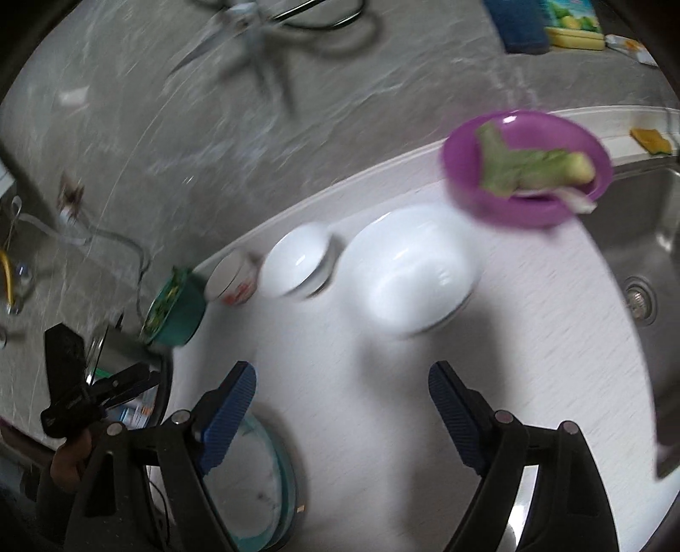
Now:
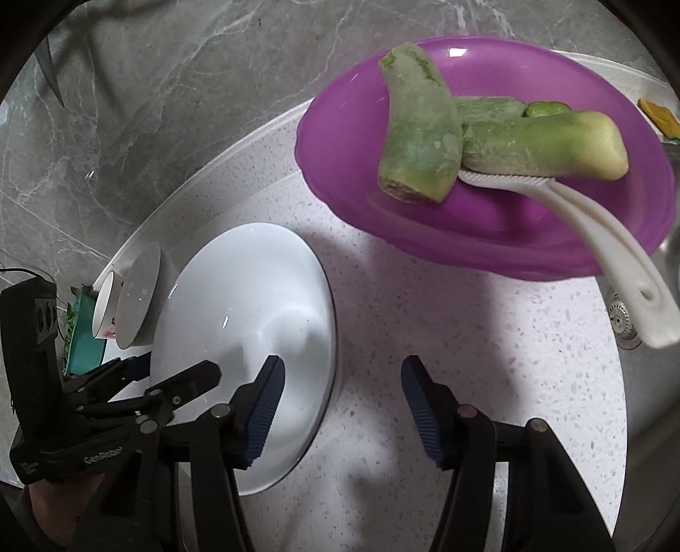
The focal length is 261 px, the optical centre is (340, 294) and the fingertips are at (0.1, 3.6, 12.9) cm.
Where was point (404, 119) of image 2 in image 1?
[491, 162]
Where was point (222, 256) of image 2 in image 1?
[396, 223]
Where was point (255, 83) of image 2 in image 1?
[397, 128]
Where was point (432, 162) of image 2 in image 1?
[504, 182]
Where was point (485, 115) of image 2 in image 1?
[526, 160]
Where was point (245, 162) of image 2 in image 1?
[382, 179]
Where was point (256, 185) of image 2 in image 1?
[388, 194]
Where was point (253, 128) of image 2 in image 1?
[389, 158]
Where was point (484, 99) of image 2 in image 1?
[525, 151]
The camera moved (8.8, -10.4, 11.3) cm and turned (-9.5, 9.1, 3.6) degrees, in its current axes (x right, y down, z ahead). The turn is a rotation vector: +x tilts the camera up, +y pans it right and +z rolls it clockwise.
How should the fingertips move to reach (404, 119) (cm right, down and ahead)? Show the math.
Match in image 1: (491, 162)
Lens distortion: too large to triangulate
Estimated depth ≈ 11.1 cm
Right of the camera ≈ 3.3 cm
Down from the camera ≈ -9.1 cm
Offset = (right, down, depth) − fingertips = (3.3, -9.1, 11.1) − (0.1, 3.6, 12.9) = (3.2, -12.7, -1.8) cm
Between the fingers? no
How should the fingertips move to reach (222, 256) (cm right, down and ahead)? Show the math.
Match in image 1: (396, 223)
Lens distortion: too large to triangulate
Estimated depth ≈ 17.1 cm
Right of the camera ≈ -8.4 cm
Down from the camera ≈ -2.7 cm
Offset = (right, down, depth) − fingertips = (-8.4, -2.7, 17.1) − (0.1, 3.6, 12.9) = (-8.5, -6.3, 4.2) cm
Between the fingers? no
